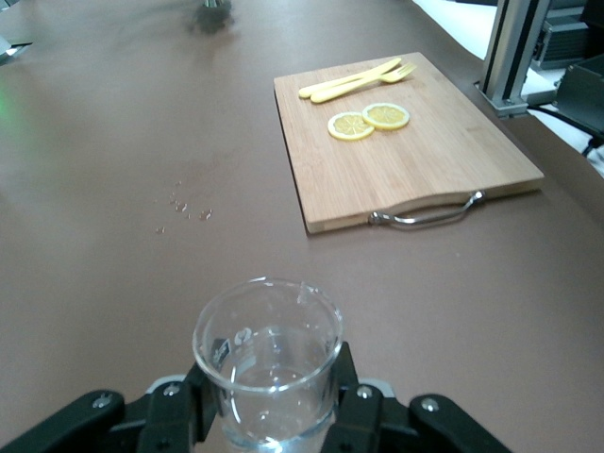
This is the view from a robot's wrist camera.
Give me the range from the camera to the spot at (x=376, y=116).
about 0.443 metres
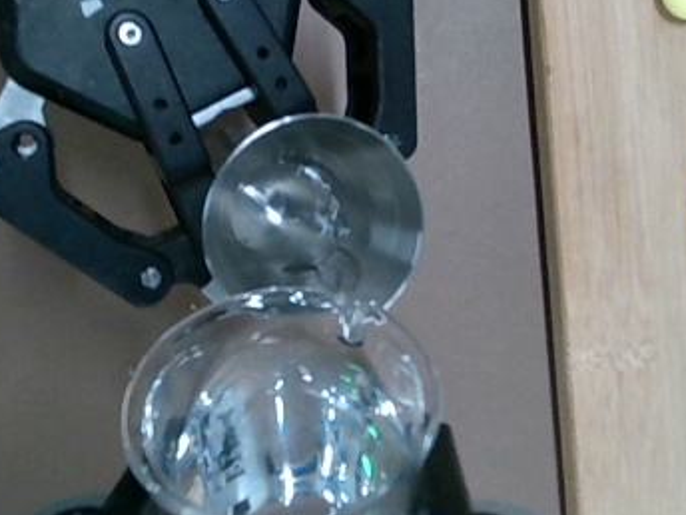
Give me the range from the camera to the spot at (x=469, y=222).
about 0.300 metres
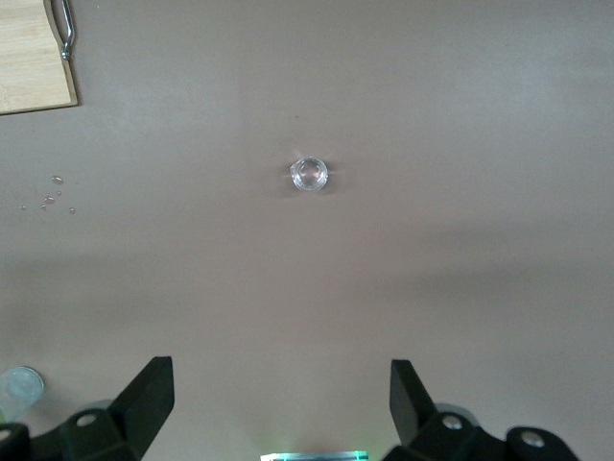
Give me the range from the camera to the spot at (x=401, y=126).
about 0.545 metres
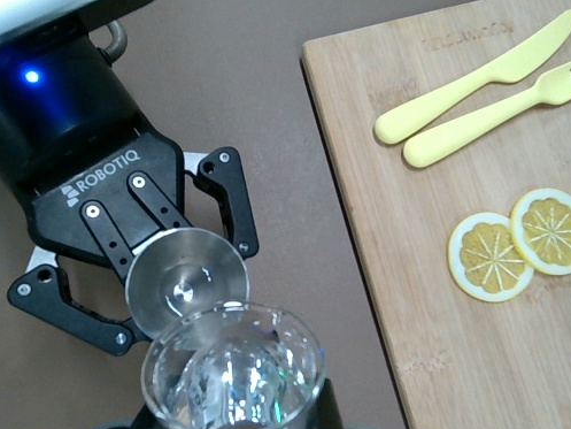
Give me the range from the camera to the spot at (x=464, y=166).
about 0.306 metres
